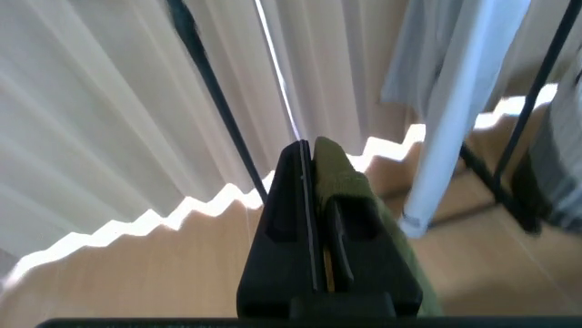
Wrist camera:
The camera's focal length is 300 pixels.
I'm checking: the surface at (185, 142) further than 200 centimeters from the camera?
No.
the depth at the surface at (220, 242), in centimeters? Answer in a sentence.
The surface at (220, 242) has a depth from the camera of 113.0 centimeters.
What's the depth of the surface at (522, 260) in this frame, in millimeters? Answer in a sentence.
In camera coordinates, the surface at (522, 260) has a depth of 847 millimeters.
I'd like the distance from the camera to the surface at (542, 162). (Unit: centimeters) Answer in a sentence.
The surface at (542, 162) has a depth from the camera of 79.1 centimeters.
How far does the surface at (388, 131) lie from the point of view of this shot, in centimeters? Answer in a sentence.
The camera sees the surface at (388, 131) at a depth of 109.8 centimeters.
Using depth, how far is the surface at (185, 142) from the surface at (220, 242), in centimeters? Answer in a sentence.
In the real scene, the surface at (185, 142) and the surface at (220, 242) are separated by 41.2 centimeters, point to point.
